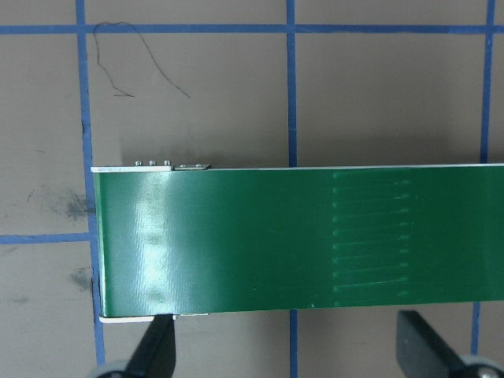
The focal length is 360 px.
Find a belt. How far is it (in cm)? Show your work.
Position in the image: (276, 236)
Edges: (299, 169), (300, 308)
Span in pixels = √((300 - 299)² + (308 - 169)²) = 139 px
True span ≈ 14.6 cm
Distance from the camera = focal length · true span / span in pixels = 360 · 14.6 / 139 = 37.8 cm
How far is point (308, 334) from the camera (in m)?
0.465
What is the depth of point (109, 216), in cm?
36.8
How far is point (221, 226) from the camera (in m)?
0.376
